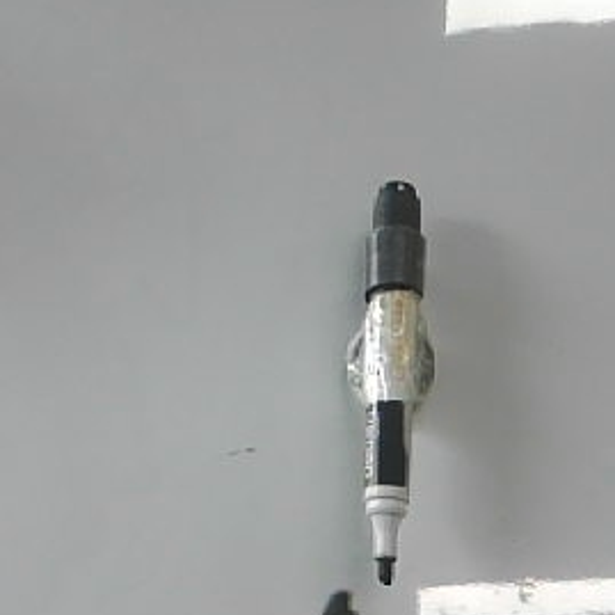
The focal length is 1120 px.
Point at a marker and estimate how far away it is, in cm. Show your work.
Position in the image: (389, 355)
Edges: (390, 184), (390, 584)
Apparent span = 584 - 184 = 400 px
Physical span ≈ 13.5 cm
Depth = focal length * physical span / apparent span = 1120 * 13.5 / 400 = 37.8 cm
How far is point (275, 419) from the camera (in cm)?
38.5
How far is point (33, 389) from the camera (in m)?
0.391
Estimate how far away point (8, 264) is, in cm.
40.1
